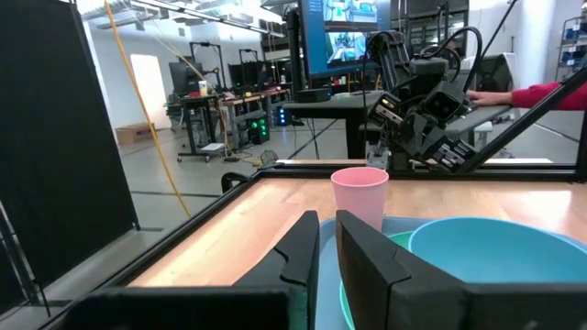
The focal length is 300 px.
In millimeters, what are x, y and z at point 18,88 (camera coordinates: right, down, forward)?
(-1605, -462, 1702)

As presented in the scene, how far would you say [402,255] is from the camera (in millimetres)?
70

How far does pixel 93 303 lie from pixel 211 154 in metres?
4.77

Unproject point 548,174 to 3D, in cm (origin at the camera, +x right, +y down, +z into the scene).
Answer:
(52.7, 1.3, 61.1)

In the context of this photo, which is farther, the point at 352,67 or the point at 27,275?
the point at 27,275

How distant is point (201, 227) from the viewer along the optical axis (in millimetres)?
570

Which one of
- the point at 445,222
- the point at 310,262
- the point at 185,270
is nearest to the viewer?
the point at 310,262

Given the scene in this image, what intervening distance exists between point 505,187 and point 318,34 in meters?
0.88

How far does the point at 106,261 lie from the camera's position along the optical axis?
7.031 feet

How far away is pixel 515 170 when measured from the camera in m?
0.65

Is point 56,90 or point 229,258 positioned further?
point 56,90

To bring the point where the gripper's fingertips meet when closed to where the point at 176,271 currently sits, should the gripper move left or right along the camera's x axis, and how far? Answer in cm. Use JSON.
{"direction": "left", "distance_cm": 18.8}

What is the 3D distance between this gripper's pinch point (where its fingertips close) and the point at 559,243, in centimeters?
27.1

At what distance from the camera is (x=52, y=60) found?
191.1 centimetres

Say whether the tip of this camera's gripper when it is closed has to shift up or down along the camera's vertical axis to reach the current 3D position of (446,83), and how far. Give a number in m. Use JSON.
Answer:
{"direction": "up", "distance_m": 0.156}

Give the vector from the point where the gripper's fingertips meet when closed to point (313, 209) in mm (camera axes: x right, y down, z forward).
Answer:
(25, 64, 490)

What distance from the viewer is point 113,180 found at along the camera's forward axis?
2.37 meters

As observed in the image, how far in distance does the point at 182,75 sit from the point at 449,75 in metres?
4.71

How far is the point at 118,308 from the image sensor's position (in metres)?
0.04

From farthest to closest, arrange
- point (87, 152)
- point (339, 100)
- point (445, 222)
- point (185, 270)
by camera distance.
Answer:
point (87, 152) > point (339, 100) > point (185, 270) > point (445, 222)

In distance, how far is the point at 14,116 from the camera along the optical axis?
5.466 ft

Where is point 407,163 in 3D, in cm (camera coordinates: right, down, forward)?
(27.1, -1.1, 71.9)

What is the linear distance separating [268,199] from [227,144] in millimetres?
4026

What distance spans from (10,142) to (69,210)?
1.797 feet

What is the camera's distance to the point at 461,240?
1.070 feet

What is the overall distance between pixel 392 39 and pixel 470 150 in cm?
32.8
